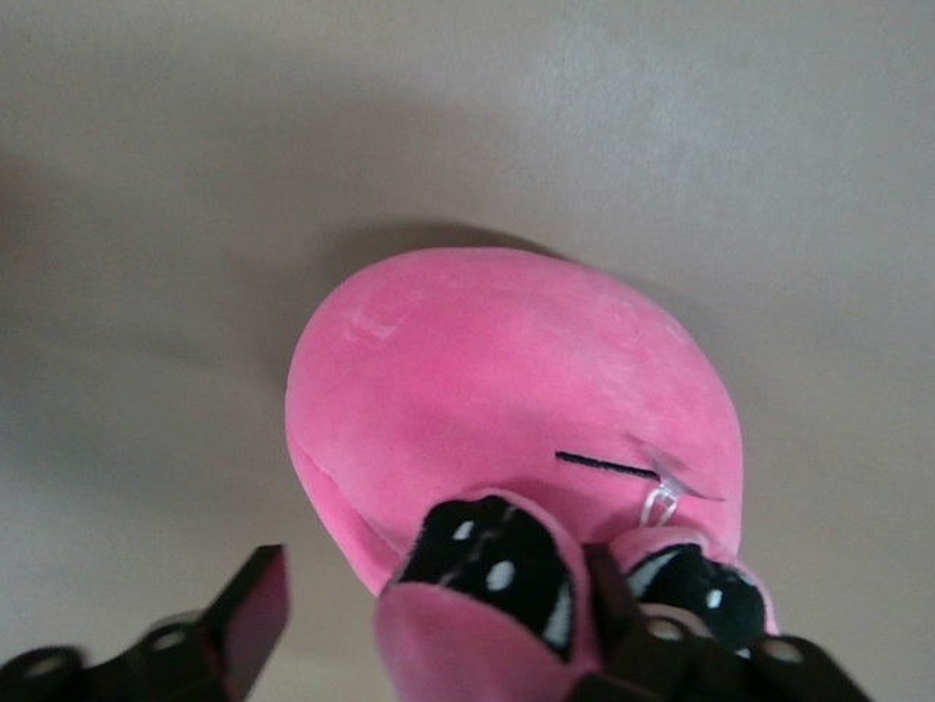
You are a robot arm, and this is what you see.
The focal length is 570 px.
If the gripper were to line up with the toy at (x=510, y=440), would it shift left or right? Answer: right
